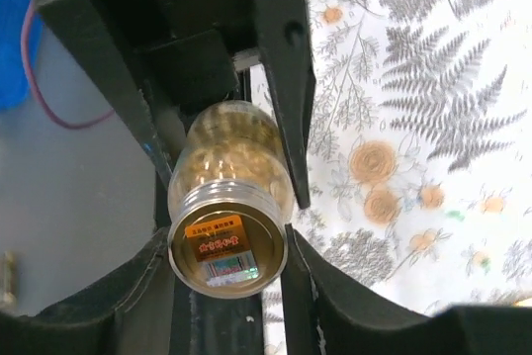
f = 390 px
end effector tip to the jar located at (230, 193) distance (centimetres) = 3.2
